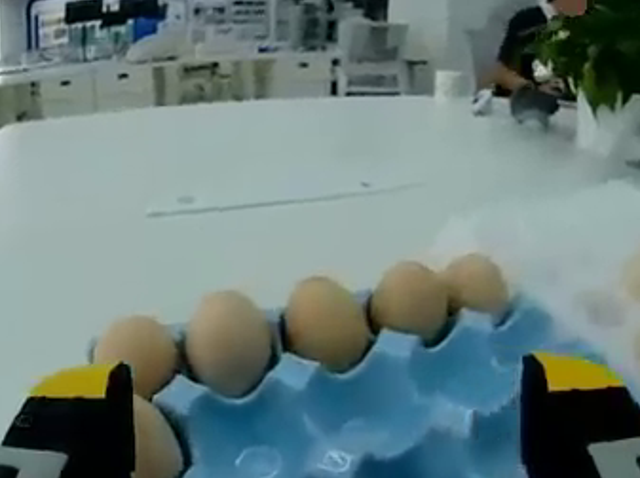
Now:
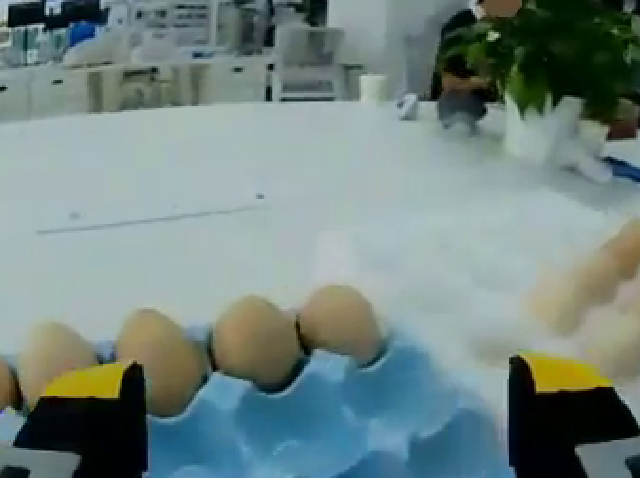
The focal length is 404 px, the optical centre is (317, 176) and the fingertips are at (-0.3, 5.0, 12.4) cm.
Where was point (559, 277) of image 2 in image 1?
[635, 257]
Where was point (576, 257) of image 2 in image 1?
out of view
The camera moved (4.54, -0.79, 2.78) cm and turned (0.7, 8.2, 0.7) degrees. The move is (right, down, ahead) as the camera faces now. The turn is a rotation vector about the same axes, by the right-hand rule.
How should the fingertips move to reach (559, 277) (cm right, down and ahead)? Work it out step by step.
Same point in image 1: (635, 257)
Lens distortion: too large to triangulate
Depth by eye ~ 21.3 cm
Right of the camera ~ 15.0 cm
Down from the camera ~ 6.3 cm
From the fingertips = (right, down, depth) - fingertips = (15.0, 6.3, 21.3) - (-0.3, 5.0, 12.4) = (15.3, 1.3, 8.9) cm
Between the fingers? no
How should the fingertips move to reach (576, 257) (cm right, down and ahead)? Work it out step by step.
Same point in image 1: out of view, so can't triangulate
Depth by eye ~ 27.3 cm
Right of the camera ~ 20.9 cm
Down from the camera ~ 6.5 cm
From the fingertips = (right, down, depth) - fingertips = (20.9, 6.5, 27.3) - (-0.3, 5.0, 12.4) = (21.2, 1.5, 14.9) cm
Between the fingers? no
